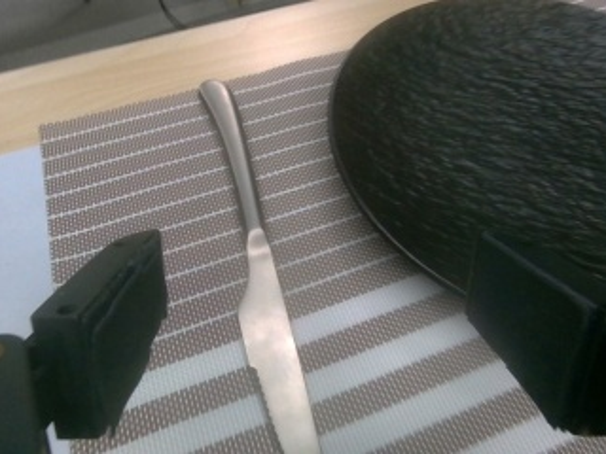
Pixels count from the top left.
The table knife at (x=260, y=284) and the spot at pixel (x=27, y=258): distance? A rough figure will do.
Somewhere around 110 mm.
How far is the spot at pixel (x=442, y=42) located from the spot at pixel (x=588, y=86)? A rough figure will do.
Best guess: 81 mm.
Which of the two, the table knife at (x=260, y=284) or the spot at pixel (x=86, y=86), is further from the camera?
The spot at pixel (x=86, y=86) is the more distant one.
